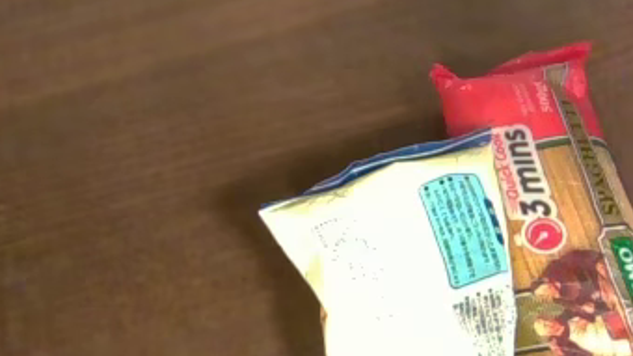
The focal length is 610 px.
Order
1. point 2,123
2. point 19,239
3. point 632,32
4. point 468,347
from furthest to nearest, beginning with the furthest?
point 632,32
point 2,123
point 19,239
point 468,347

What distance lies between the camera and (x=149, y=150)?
398 mm

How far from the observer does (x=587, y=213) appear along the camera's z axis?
34.8 cm

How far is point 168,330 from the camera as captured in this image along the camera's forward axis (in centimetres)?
35.3

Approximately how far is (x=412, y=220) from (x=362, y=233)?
0.028 meters

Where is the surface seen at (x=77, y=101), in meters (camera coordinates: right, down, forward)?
(-0.170, -0.055, 0.411)

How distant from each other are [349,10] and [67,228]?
0.808 ft

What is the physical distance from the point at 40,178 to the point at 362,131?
219mm

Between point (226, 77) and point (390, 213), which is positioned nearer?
point (390, 213)

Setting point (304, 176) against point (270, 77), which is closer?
point (304, 176)

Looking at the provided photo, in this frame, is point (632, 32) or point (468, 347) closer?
point (468, 347)

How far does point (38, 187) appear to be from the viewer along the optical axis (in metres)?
0.386

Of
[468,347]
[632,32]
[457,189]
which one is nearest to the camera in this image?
[468,347]

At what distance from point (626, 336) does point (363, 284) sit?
0.128 m

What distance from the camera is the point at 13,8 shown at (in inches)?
17.37

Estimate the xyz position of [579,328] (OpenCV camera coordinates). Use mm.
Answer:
(129, 76, 327)

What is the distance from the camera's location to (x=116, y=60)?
42.4cm

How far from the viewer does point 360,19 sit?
0.438m

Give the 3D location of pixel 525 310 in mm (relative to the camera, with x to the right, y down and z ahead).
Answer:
(106, 69, 333)

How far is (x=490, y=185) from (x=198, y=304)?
179mm

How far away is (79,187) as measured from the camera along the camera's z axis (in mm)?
387

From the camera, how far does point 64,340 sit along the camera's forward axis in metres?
0.348

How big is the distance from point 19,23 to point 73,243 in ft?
0.616
